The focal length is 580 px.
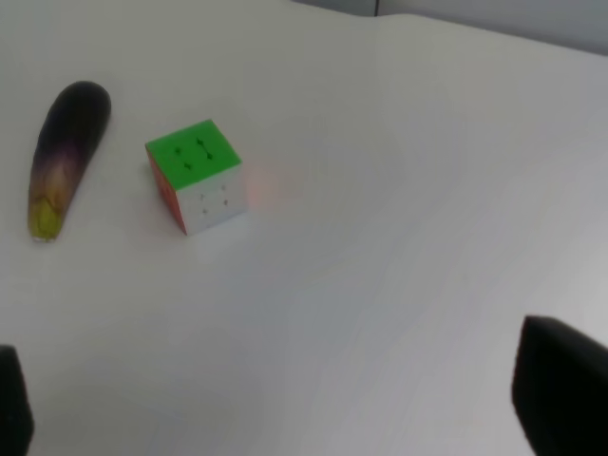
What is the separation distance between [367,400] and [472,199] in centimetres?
18.9

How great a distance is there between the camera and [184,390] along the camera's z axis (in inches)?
14.76

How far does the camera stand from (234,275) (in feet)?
1.39

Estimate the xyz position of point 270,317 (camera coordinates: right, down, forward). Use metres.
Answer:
(-0.027, 0.054, 0.406)

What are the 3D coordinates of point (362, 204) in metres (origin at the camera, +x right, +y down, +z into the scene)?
(0.042, -0.028, 0.463)

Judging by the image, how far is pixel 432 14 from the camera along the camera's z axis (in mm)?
612

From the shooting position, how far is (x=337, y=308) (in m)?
0.41

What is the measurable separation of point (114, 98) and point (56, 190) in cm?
13.1

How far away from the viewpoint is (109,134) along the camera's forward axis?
0.50 m

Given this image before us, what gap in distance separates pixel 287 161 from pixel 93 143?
157 mm

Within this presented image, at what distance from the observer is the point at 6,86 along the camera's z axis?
53.3 cm

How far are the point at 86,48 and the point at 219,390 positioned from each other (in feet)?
1.23

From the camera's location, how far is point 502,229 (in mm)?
451

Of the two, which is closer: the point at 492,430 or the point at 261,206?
the point at 492,430

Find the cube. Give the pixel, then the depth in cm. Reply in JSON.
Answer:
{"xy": [198, 175], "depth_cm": 40.3}

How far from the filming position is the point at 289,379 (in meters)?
0.38

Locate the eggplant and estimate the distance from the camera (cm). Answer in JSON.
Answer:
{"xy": [62, 153], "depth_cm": 44.6}

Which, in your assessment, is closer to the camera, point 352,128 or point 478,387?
point 478,387

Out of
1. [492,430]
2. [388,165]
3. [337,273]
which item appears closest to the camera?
[492,430]
